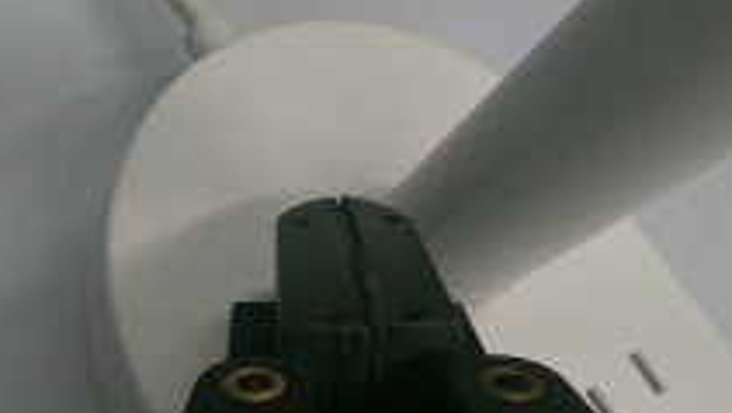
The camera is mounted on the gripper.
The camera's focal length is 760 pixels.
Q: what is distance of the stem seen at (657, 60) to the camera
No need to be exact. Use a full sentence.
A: The range from the camera to the stem seen at (657, 60) is 7 cm.
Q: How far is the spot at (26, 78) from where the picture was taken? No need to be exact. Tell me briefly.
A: The spot at (26, 78) sits 15 cm from the camera.
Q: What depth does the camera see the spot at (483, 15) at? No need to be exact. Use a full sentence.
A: Relative to the camera, the spot at (483, 15) sits at a depth of 21 cm.
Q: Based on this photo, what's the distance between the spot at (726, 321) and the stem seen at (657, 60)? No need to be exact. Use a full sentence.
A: Going straight from the spot at (726, 321) to the stem seen at (657, 60) covers 15 cm.
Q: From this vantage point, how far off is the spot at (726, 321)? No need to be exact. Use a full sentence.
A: The range from the camera to the spot at (726, 321) is 20 cm.
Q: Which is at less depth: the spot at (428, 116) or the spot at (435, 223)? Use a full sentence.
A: When the spot at (428, 116) and the spot at (435, 223) are compared by distance to the camera, the closer is the spot at (435, 223).
